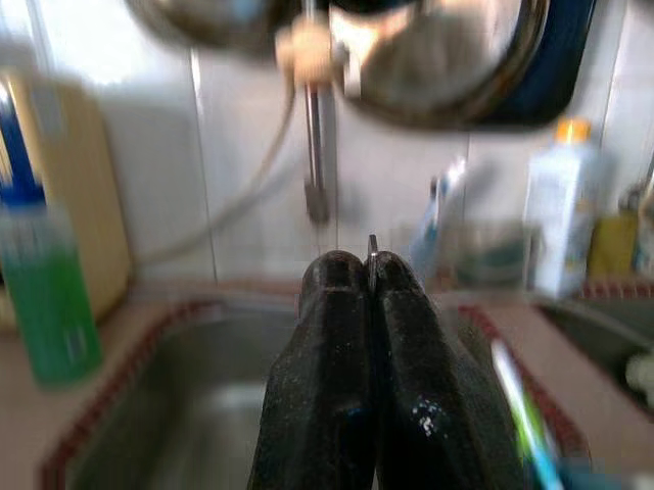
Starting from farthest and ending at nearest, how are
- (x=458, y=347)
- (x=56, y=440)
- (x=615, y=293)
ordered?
(x=615, y=293), (x=56, y=440), (x=458, y=347)

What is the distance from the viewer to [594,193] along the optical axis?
1.727ft

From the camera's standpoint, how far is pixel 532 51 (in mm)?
483

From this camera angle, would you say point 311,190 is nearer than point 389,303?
No

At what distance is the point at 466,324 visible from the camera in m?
0.521

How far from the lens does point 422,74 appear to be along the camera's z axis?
1.591 ft

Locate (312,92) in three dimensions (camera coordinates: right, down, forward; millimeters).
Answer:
(-25, -197, 528)

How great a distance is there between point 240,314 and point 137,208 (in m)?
0.222

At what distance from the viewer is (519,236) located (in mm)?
529

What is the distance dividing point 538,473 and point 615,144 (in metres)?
0.582

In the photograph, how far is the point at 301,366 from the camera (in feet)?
0.205

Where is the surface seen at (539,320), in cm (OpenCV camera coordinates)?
(25.5, 9.3, 50.0)

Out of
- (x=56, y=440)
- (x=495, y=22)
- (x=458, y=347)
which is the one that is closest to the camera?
(x=458, y=347)

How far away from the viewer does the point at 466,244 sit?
1.724 ft

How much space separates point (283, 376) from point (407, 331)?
0.070 feet

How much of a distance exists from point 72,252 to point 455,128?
47.3 centimetres

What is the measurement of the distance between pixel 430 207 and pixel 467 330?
16.4cm

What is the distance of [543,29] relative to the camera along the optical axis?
18.75 inches

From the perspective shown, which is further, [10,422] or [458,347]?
[10,422]

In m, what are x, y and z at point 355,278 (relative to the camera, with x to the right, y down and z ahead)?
(0.005, 0.007, 0.086)

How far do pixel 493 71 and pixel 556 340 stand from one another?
0.317 m

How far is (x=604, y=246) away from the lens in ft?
1.983

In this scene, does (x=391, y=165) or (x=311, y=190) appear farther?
(x=391, y=165)
